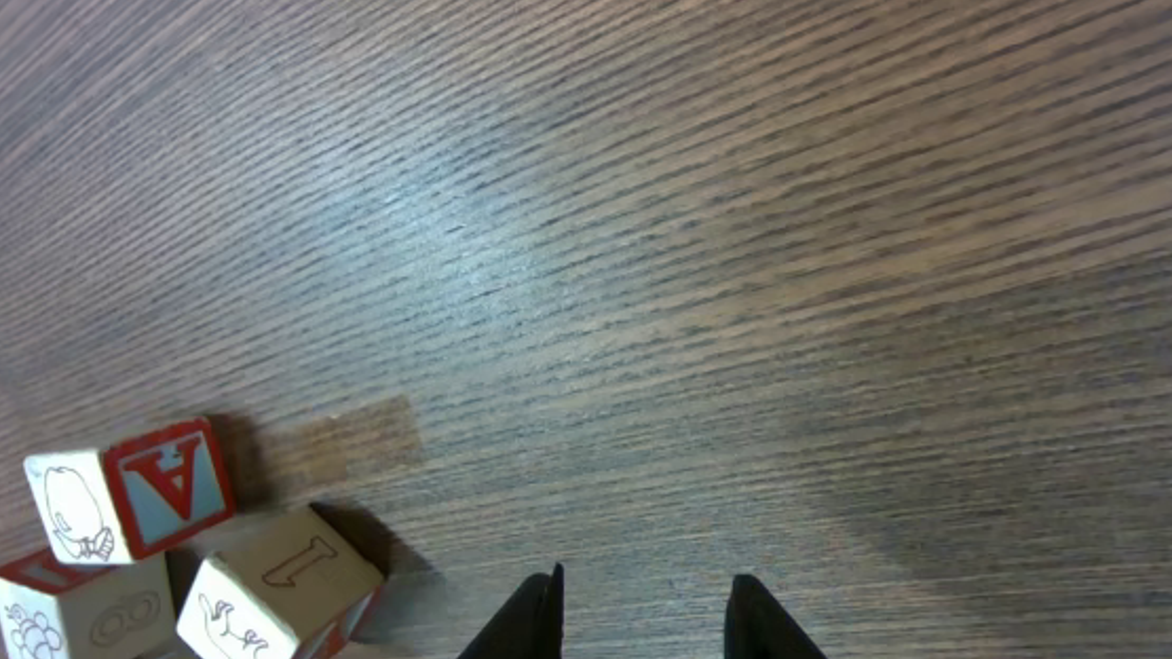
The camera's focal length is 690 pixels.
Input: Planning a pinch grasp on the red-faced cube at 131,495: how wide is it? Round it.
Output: 3 centimeters wide.
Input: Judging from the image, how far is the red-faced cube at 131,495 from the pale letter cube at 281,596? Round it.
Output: Straight line: 5 centimeters.
